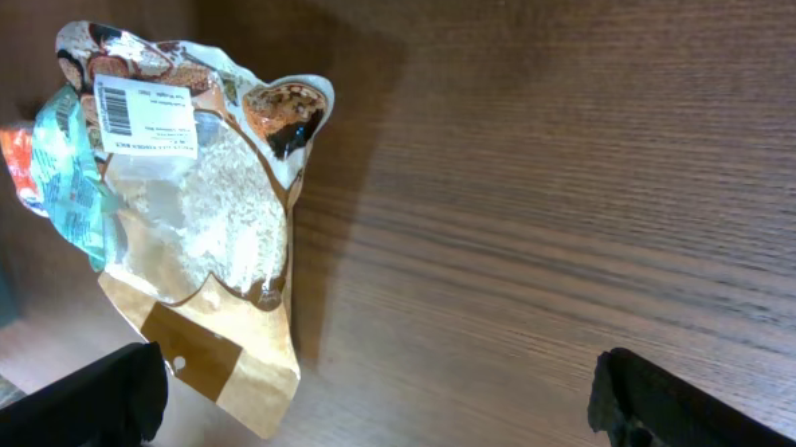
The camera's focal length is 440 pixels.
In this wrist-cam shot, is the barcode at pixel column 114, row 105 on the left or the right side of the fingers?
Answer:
left
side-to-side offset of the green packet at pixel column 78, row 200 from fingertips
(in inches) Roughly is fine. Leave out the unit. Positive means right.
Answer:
-8
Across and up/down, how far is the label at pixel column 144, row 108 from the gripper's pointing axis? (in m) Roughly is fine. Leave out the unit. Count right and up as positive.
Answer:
[-0.11, 0.03]
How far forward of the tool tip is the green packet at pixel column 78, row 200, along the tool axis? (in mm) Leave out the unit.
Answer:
195
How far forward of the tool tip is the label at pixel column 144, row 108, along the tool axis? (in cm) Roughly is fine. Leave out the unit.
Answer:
14
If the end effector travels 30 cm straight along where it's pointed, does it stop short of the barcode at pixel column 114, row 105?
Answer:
no
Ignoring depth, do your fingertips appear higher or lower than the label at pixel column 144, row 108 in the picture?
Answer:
lower
